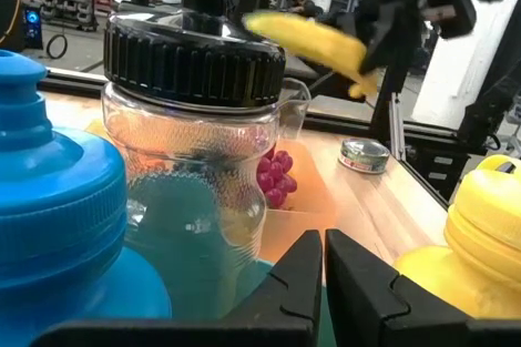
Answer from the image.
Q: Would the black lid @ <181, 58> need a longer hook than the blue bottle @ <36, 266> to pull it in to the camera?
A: yes
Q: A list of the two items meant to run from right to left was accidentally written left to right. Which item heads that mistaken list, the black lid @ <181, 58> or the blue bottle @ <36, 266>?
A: the blue bottle
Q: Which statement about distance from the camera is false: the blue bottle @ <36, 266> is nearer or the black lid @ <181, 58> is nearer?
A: the black lid is nearer
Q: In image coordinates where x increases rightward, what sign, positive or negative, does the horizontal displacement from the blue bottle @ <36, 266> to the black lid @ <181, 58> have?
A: positive
